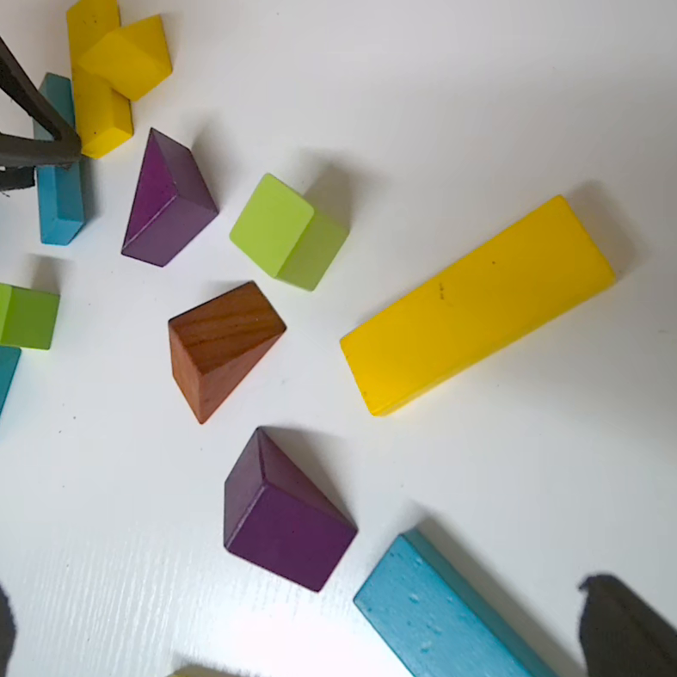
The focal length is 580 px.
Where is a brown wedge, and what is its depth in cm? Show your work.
Pixel: (224, 351)
Endpoints: (203, 303), (244, 378)
Size in the image = √((244 - 203)² + (378 - 303)²) = 85 px
Physical size ≈ 3.4 cm
Depth = focal length · physical size / size in the image = 580 · 3.4 / 85 = 23.2 cm
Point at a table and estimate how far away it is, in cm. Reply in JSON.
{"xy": [608, 1], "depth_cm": 20.3}
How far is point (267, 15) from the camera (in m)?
0.282
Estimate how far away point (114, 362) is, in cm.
29.4
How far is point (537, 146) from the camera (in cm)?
20.7
